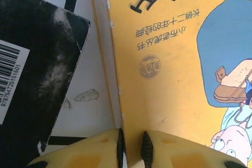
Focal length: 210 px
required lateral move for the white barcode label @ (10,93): left
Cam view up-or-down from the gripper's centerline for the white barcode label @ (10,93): up
